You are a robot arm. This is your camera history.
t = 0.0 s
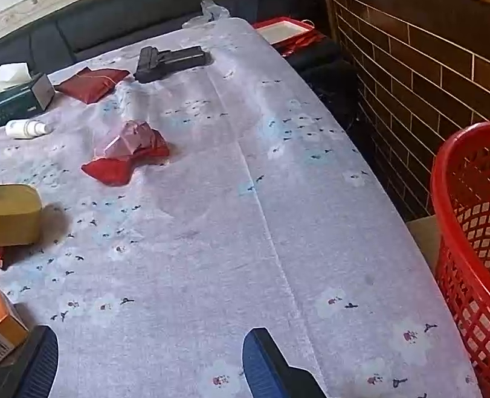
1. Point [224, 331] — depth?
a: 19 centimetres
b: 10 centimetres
a
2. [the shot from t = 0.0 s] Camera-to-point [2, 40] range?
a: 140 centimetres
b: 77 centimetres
a
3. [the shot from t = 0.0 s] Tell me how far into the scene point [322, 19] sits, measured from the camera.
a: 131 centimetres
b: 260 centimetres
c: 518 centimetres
a
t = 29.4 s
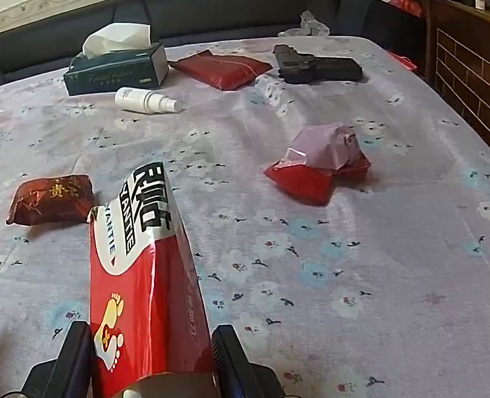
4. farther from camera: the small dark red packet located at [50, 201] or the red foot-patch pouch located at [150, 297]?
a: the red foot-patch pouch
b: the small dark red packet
b
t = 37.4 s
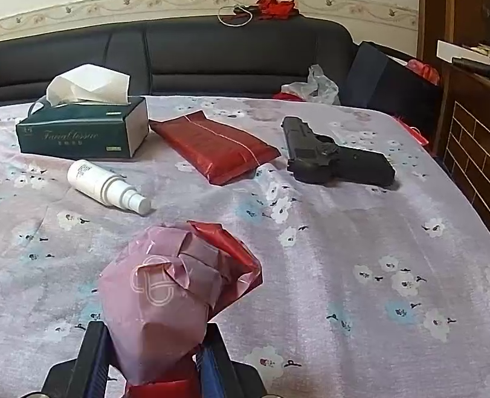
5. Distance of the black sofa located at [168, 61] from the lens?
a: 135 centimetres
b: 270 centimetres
a
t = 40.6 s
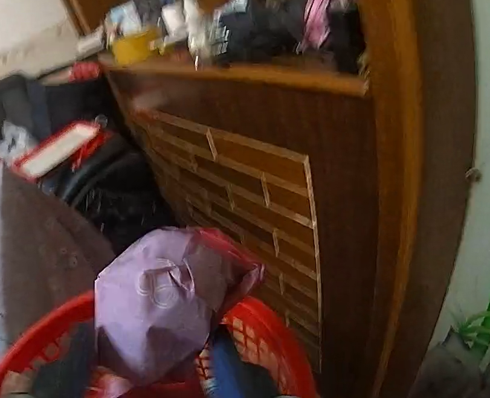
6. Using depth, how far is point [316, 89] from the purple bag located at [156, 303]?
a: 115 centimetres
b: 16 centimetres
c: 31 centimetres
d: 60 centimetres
c
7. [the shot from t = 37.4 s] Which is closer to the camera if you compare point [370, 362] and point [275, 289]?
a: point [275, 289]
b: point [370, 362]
b
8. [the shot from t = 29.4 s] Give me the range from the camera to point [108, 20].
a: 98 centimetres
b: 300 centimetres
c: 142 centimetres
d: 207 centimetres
c
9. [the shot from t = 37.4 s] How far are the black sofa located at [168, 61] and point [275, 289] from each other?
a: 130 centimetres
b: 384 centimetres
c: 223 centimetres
a
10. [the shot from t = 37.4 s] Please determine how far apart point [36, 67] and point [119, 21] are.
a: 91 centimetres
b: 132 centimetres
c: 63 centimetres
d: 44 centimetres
d
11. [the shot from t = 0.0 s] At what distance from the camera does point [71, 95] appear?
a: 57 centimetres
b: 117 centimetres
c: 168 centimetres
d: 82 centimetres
a
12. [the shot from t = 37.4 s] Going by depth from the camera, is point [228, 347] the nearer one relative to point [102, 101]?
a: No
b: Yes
b
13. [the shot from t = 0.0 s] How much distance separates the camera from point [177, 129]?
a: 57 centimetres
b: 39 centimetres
b
